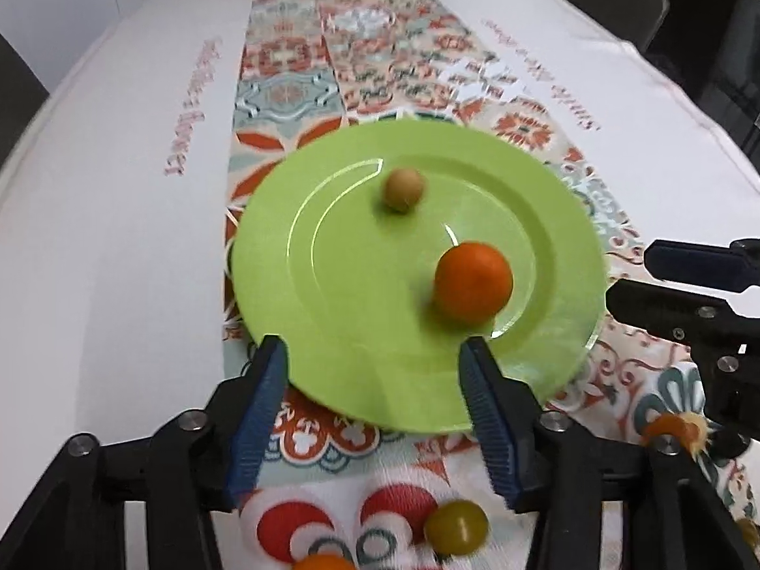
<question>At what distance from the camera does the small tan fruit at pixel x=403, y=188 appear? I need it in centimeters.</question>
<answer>Estimated at 24.3 centimeters.</answer>
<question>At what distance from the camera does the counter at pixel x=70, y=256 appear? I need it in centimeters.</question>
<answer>Estimated at 23.8 centimeters.</answer>
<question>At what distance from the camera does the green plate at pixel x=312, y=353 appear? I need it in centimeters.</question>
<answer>Estimated at 18.6 centimeters.</answer>
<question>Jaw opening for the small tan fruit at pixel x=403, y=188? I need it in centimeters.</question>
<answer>Somewhere near 2.5 centimeters.</answer>
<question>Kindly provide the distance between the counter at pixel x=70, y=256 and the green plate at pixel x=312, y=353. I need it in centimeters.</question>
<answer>Looks like 20.8 centimeters.</answer>
